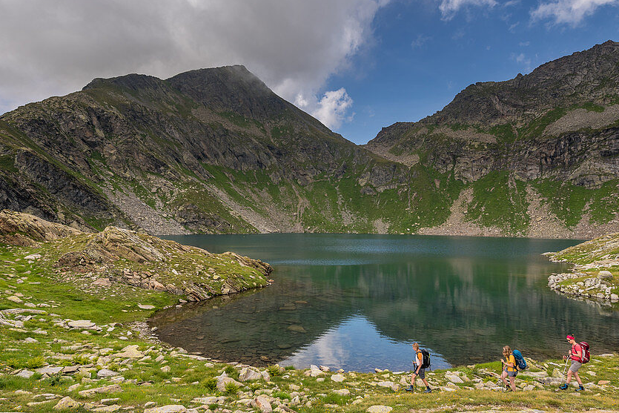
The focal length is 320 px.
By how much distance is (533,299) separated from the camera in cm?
4987

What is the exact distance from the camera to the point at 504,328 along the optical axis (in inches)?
1441

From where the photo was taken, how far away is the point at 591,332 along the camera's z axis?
34.7 m

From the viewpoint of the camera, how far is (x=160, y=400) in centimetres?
1447

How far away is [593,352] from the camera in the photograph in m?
29.3

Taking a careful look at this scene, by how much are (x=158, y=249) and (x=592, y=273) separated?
8135cm

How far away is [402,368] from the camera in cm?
2670

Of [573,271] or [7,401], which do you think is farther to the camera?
[573,271]

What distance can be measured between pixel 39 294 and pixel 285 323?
27921 millimetres

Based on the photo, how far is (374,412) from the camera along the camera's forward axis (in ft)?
46.6

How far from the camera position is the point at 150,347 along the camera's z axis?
1051 inches

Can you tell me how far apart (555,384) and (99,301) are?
46.6 m

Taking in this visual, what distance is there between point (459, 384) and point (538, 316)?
28.5 meters

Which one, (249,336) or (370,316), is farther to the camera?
(370,316)

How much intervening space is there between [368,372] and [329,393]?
884 centimetres

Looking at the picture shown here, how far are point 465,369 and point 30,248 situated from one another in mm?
62668

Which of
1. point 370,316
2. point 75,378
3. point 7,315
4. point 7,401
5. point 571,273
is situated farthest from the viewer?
point 571,273

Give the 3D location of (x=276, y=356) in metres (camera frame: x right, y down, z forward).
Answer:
(-3.01, 13.99, 29.20)

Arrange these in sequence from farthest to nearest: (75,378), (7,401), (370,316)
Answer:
(370,316) > (75,378) > (7,401)

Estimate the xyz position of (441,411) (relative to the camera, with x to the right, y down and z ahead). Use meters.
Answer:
(6.02, 9.36, 13.96)

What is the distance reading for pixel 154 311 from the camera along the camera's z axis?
41.2 metres

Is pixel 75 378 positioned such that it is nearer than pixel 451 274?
Yes

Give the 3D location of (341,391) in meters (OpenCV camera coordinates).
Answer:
(1.93, 11.07, 18.55)
